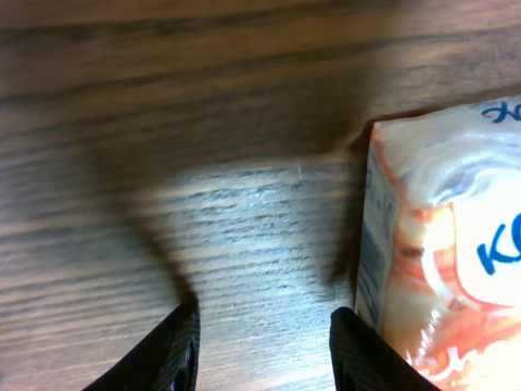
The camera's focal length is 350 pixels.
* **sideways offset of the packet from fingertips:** Right: 3.9 centimeters
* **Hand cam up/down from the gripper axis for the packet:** Up
